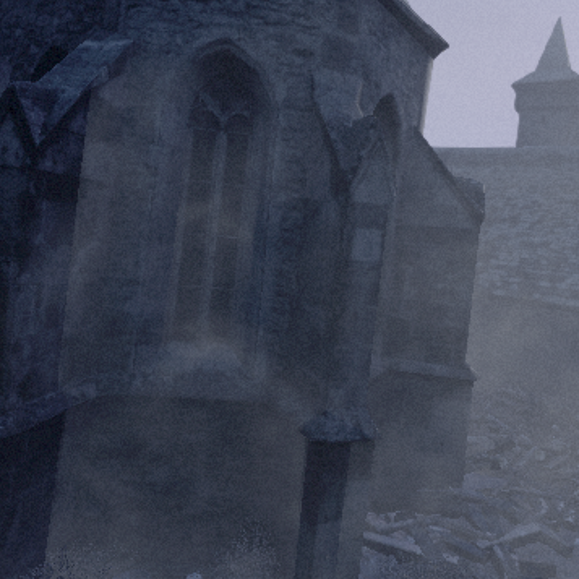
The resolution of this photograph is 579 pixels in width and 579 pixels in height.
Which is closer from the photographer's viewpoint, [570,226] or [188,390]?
[188,390]

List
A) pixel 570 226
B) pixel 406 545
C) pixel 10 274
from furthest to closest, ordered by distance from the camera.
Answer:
1. pixel 570 226
2. pixel 406 545
3. pixel 10 274

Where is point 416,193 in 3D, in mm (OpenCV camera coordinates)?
(2056, -1564, 8125)

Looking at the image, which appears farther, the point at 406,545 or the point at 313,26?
the point at 406,545

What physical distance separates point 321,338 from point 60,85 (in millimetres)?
3707

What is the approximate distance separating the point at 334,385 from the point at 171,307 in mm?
2332

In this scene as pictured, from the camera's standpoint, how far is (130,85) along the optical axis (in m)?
5.84

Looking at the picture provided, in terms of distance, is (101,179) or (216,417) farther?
(216,417)

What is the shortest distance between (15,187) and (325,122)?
3.13m

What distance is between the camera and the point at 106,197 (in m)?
5.85

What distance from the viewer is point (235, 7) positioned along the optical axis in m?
5.76

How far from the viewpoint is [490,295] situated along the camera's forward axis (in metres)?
16.9

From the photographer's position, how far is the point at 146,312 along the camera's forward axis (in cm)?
626

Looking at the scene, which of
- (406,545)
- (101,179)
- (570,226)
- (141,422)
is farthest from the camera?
(570,226)

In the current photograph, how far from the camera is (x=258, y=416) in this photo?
6.25 m

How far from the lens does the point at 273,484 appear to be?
621 cm

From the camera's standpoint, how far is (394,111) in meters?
7.36

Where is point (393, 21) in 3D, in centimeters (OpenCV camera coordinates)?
(145, -373, 675)

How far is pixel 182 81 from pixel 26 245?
100 inches

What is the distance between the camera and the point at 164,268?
6358mm

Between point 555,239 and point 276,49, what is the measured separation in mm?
15131

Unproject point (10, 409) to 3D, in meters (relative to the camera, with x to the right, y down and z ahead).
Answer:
(-2.50, 1.05, 5.05)

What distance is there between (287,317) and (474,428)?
7395mm
